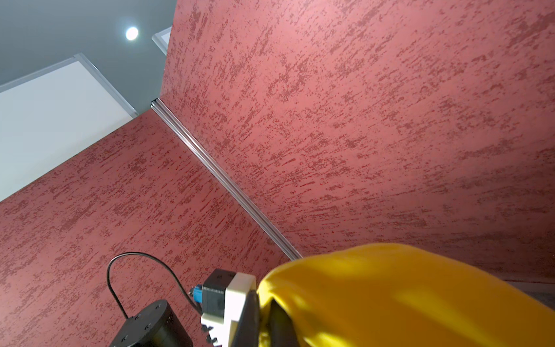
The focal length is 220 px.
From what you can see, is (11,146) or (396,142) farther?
(11,146)

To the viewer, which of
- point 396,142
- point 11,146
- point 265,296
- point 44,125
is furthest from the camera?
point 44,125

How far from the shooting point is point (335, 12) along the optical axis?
0.37 metres

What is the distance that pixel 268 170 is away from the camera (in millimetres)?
749

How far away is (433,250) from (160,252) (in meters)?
0.82

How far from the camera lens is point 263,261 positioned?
3.105ft

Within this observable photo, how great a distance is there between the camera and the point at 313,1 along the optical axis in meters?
0.38

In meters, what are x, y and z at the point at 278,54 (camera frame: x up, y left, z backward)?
(0.232, 0.001, -0.465)

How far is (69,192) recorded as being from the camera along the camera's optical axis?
2.092ft

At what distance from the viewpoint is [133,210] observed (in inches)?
28.42

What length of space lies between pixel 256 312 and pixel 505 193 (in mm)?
534

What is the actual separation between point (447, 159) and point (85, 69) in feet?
3.71

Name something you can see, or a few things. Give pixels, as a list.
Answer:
- yellow bulge (409, 308)

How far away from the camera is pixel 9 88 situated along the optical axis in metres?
0.64

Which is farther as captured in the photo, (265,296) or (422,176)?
(422,176)

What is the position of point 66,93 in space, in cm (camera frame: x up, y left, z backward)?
(26.2, 74.3, -71.6)

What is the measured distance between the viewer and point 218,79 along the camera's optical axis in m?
0.60

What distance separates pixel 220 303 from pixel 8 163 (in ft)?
2.86
